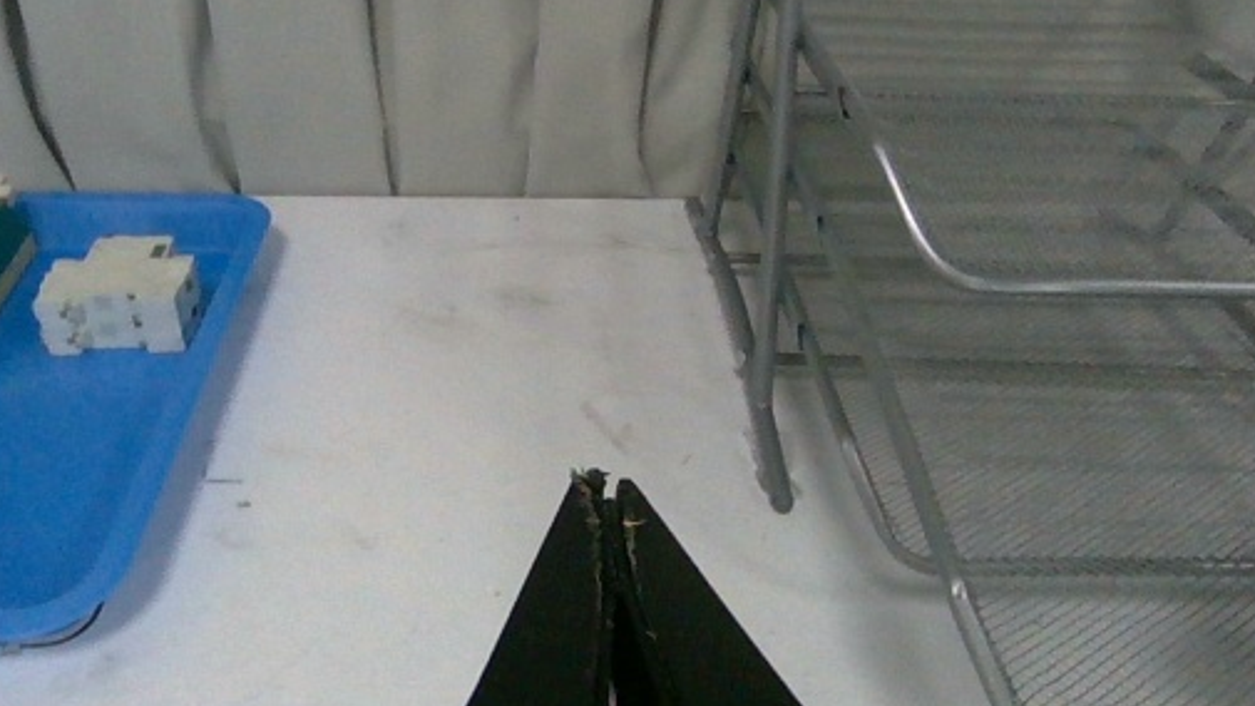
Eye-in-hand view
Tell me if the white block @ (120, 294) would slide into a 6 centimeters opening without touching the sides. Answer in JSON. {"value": false}
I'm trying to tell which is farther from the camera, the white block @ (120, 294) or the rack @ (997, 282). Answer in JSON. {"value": "white block"}
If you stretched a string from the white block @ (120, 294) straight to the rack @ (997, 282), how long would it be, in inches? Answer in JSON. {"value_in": 16.5}
